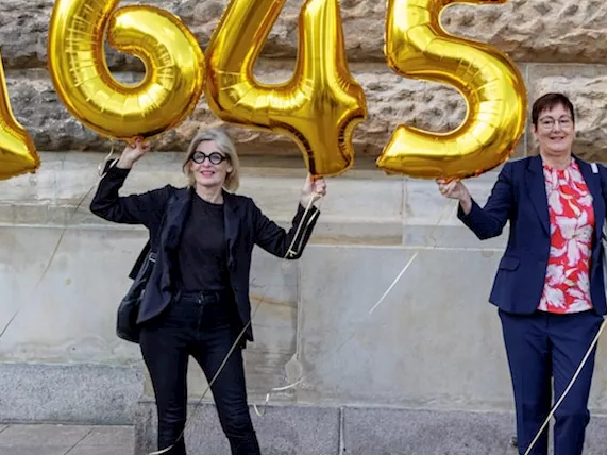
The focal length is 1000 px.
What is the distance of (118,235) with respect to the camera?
5.66 metres

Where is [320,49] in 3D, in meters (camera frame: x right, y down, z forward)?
(0.06, -0.66, 3.70)

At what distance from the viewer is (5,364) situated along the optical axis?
18.6 ft

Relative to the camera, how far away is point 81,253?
5671mm

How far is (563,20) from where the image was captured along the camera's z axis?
4.90 m

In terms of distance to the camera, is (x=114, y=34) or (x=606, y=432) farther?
(x=606, y=432)

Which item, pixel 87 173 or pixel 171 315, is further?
pixel 87 173

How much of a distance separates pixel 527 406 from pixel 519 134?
1.07 metres

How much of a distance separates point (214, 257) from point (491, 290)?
4.32 feet

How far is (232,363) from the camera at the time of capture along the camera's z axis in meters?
3.74

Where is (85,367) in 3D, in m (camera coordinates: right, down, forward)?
(-1.24, 0.80, 5.64)

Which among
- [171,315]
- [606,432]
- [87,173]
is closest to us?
[171,315]

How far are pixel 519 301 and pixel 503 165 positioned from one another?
0.80 metres

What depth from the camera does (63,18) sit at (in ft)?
12.0

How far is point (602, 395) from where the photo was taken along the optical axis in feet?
15.9

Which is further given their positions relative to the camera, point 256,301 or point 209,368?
point 256,301

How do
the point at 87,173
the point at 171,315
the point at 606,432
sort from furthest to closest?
the point at 87,173, the point at 606,432, the point at 171,315

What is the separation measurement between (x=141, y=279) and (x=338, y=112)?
3.18 feet

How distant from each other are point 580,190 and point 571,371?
2.29 feet

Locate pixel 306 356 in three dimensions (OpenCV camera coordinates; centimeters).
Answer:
(1, 63, 489)

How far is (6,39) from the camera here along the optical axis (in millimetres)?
6066

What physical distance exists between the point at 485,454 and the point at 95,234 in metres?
2.46

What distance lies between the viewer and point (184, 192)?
3.77 meters
